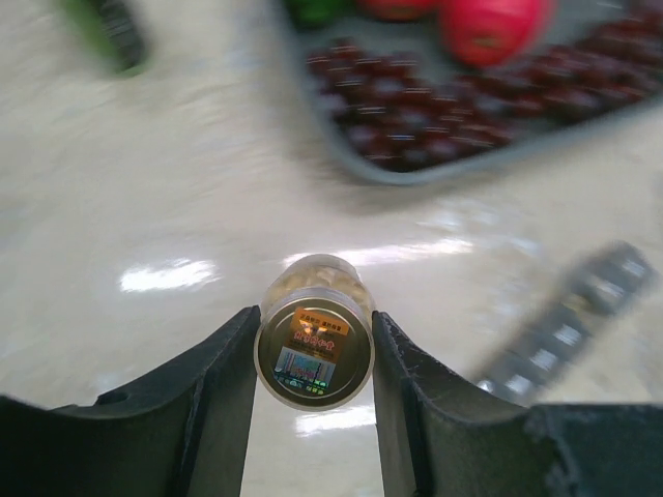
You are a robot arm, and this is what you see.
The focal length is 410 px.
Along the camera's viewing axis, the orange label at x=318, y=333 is 5.2 inches out.
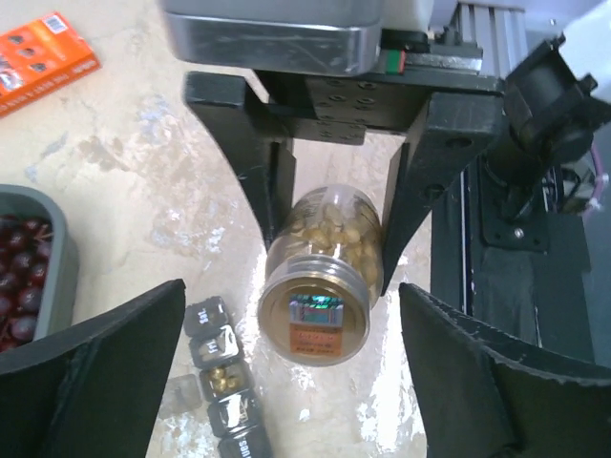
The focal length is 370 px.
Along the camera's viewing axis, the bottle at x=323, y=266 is 5.0 inches out.
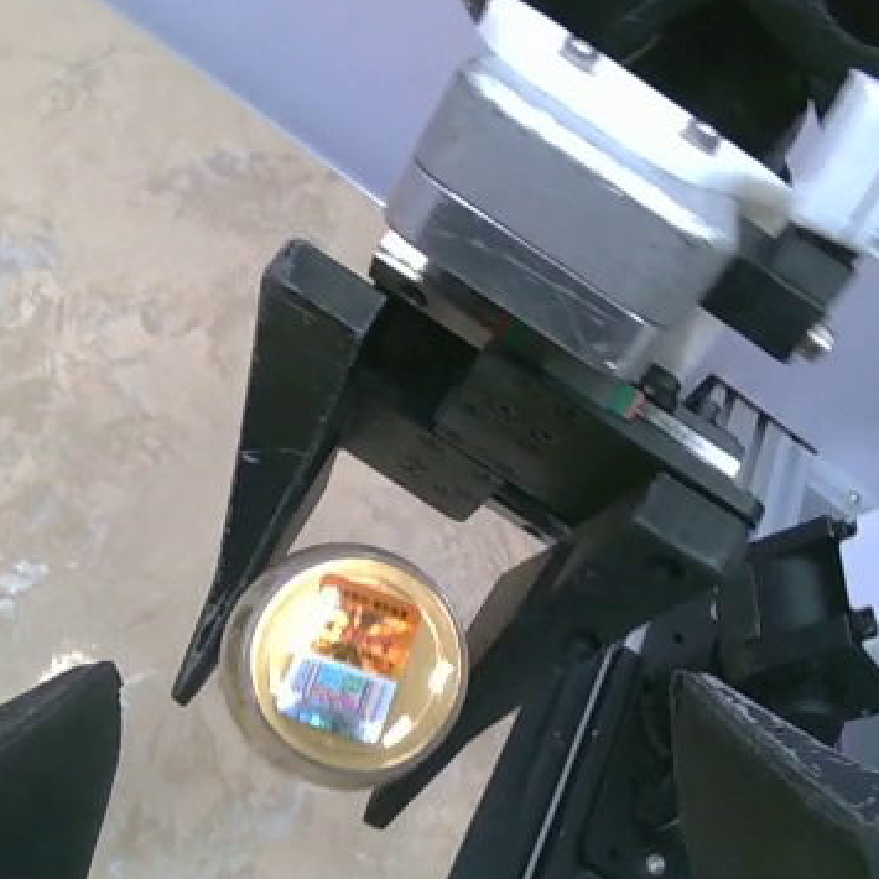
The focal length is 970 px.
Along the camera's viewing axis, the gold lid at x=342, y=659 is 6.5 inches out.
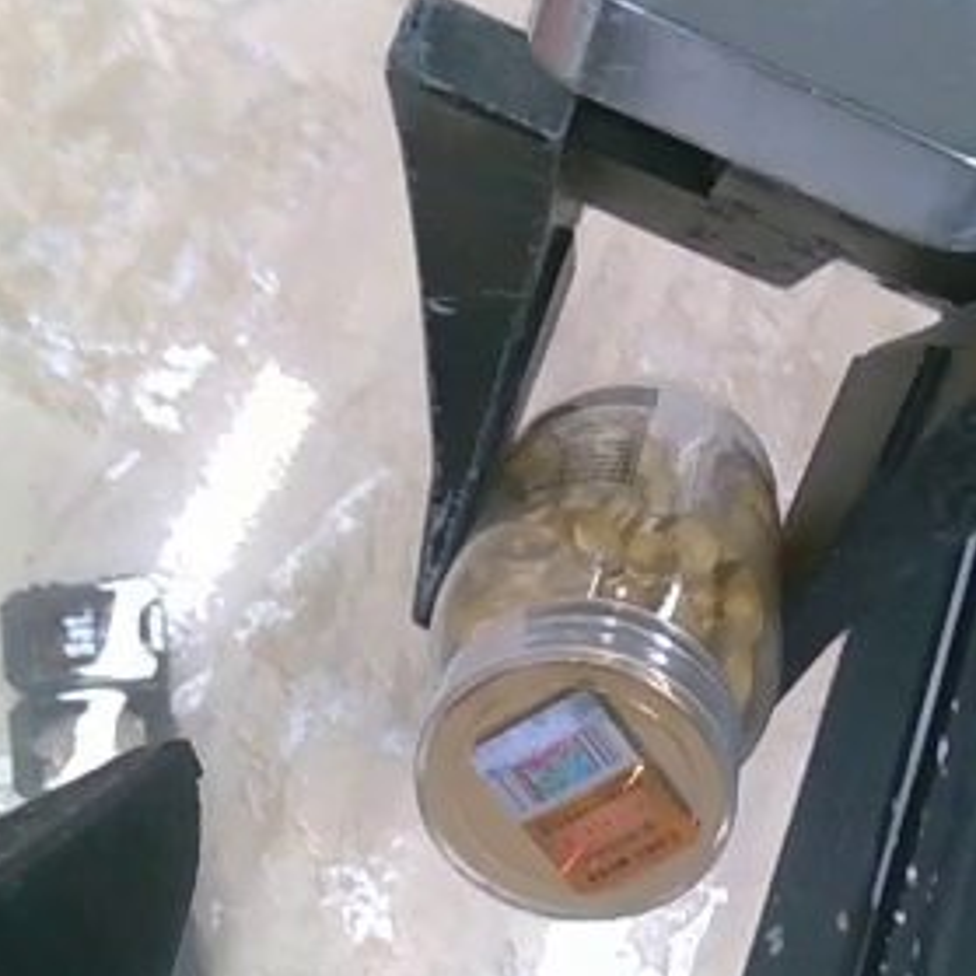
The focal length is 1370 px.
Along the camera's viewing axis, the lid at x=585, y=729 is 6.4 inches out.
